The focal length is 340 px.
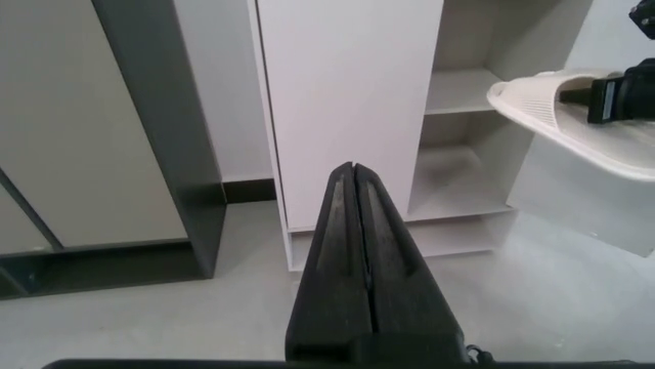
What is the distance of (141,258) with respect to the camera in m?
0.838

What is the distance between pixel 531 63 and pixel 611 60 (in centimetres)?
12.8

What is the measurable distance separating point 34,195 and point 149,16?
1.301 ft

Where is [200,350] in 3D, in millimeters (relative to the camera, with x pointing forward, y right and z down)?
(699, -264, 336)

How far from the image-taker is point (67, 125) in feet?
1.809

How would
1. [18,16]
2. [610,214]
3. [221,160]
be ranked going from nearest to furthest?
[18,16], [610,214], [221,160]

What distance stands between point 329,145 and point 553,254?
0.676m

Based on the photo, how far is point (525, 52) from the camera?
2.253ft

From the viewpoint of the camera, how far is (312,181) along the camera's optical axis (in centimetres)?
68.8

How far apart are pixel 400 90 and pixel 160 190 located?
0.490 meters

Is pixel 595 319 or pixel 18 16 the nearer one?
pixel 18 16

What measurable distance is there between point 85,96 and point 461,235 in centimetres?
83.8

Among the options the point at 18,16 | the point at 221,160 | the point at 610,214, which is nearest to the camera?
the point at 18,16

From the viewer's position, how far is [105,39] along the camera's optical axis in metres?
0.485

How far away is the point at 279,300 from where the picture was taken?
0.780 meters

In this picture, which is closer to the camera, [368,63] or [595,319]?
[368,63]

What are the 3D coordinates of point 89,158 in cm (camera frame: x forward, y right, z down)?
(59.1, -42.1, -5.6)

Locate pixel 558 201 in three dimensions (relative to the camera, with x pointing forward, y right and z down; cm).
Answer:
(70.1, 49.3, 2.4)

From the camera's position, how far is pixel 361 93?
580 mm

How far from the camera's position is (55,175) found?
602 millimetres

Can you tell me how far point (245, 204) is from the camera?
3.382ft

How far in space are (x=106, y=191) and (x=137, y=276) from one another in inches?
10.83

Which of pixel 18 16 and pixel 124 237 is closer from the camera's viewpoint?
pixel 18 16
